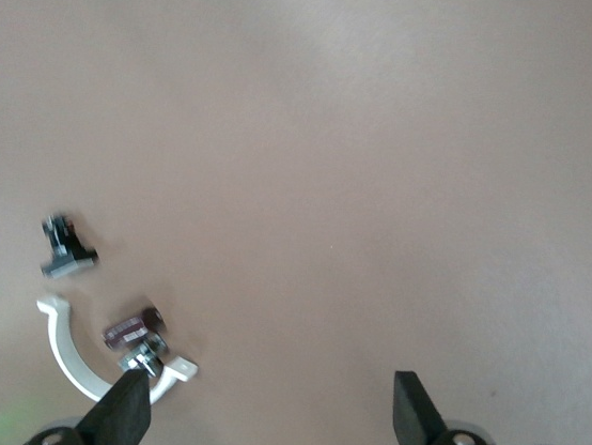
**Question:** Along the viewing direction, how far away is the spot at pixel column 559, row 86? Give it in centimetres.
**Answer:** 32.2 centimetres

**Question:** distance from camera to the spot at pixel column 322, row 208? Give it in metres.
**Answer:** 0.388 metres

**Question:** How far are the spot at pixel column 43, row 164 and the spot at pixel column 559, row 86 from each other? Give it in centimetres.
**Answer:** 50.3 centimetres

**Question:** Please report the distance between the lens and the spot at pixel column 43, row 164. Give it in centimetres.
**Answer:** 45.6 centimetres

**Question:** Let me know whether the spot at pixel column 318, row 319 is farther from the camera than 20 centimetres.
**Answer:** yes

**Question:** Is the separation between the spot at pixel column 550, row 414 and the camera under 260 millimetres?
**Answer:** no

